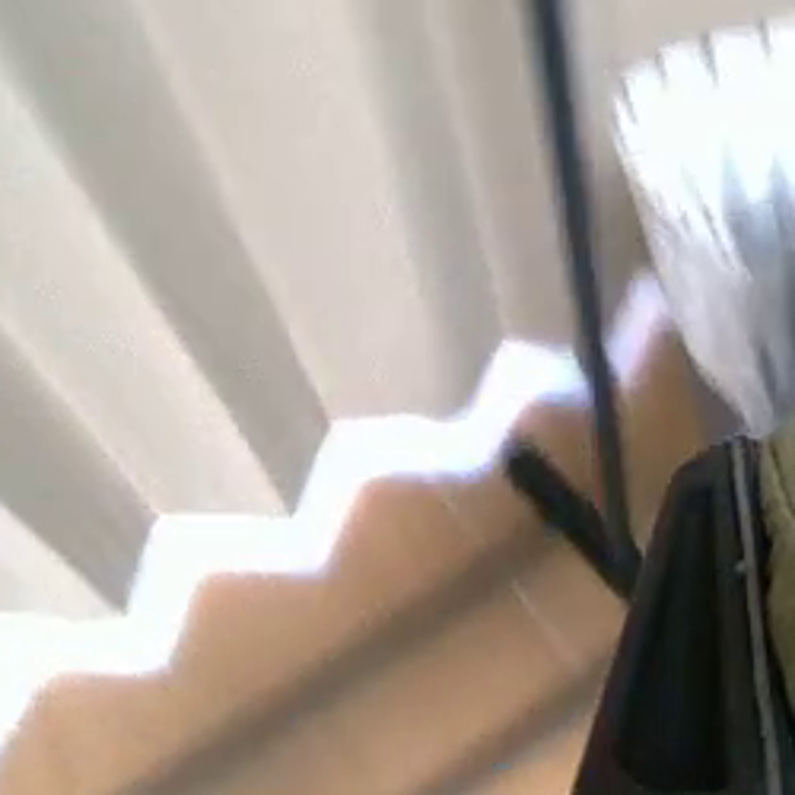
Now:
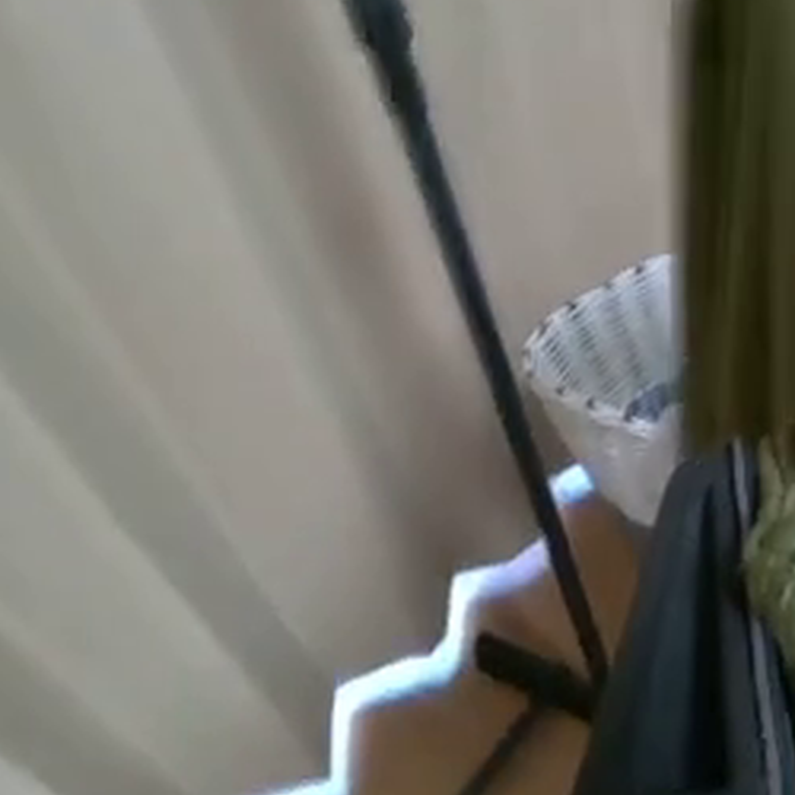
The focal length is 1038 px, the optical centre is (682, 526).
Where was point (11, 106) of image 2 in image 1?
out of view
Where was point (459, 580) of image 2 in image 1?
[511, 360]
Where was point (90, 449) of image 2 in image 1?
[47, 47]
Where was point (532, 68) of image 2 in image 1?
out of view
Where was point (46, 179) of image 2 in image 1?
out of view
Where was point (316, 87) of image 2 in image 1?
out of view
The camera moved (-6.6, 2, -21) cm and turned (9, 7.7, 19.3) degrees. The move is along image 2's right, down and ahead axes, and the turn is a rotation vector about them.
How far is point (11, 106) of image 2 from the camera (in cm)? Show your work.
In image 1: out of view, so can't triangulate
Estimated depth ≈ 68.0 cm
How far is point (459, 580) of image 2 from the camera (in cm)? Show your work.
In image 1: (511, 360)
Lens distortion: small
Corrected for the turn = (511, 360) rotated by (-9, -7.7, -19.3) degrees = (348, 610)
Shift in x = 348 − 459 = -111 px
Pixels from centre = 348 − 682 = -334 px
Depth = (focal length × move right − pixels from centre × move ahead) / shift = (1038 × (-6.6) − (-334) × (-21)) / (-111) = (-6850.8 − 7014) / (-111) = -13864.8 / (-111) = 124.9 cm
